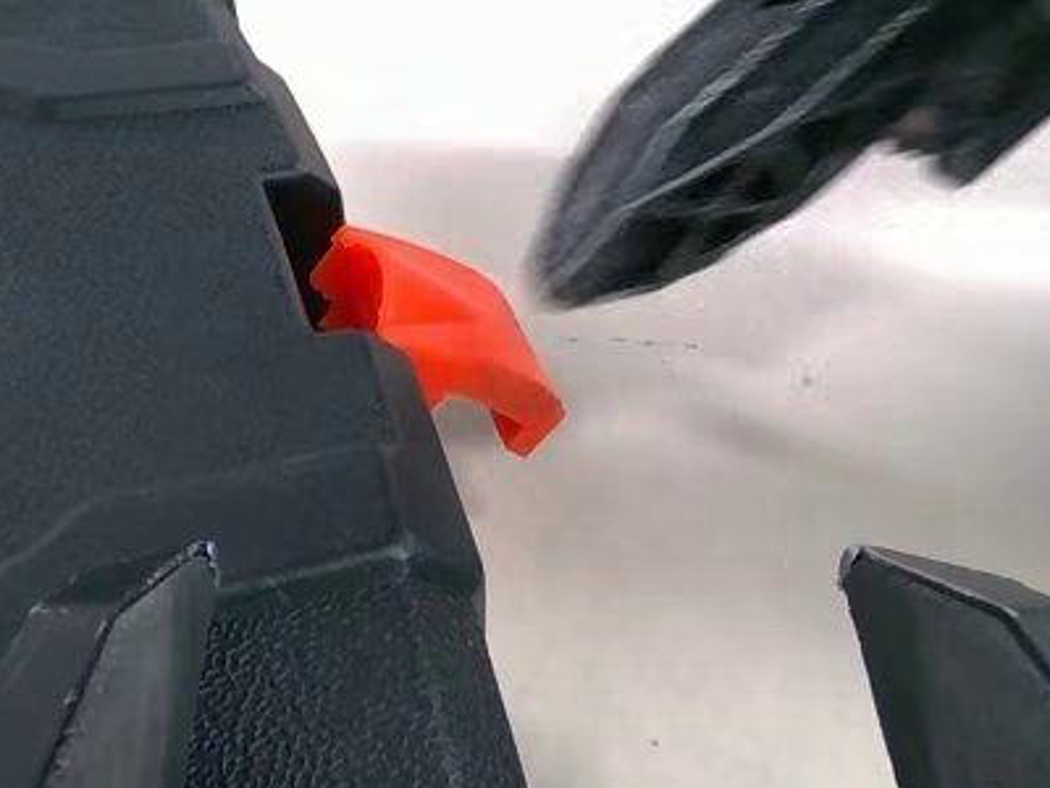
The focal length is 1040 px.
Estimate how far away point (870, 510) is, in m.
0.194
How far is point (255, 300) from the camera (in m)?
0.140
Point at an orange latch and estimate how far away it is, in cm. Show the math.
Pixel: (439, 342)
Edges: (329, 246), (562, 417)
Apparent size = √((562 - 329)² + (417 - 246)²) = 289 px
Physical size ≈ 4.7 cm
Depth = focal length · physical size / apparent size = 1040 · 4.7 / 289 = 16.9 cm
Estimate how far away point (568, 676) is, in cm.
16.5
